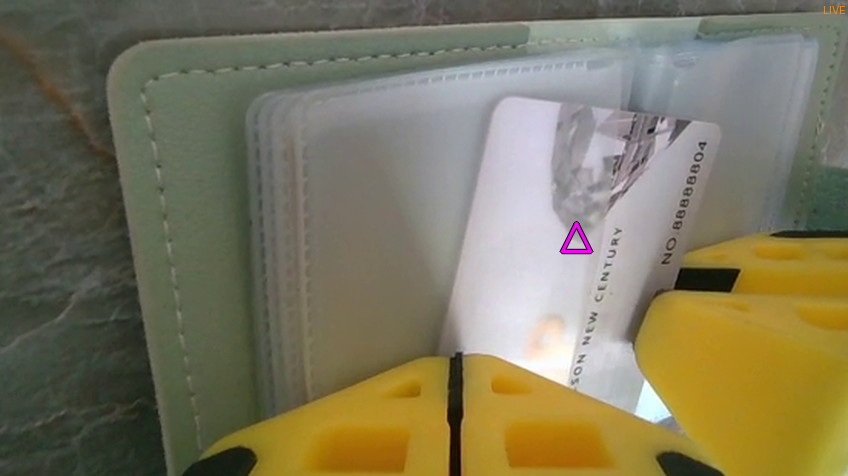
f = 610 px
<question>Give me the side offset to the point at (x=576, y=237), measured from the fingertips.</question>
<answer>Relative to the jaws, the side-to-side position of the point at (x=576, y=237) is 20 mm to the right.</answer>
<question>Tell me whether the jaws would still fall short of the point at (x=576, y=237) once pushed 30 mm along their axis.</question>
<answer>nope</answer>
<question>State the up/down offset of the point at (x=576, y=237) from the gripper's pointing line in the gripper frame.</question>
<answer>To bring the jaws onto the point at (x=576, y=237) vertically in the wrist view, the gripper should travel 17 mm up.</answer>
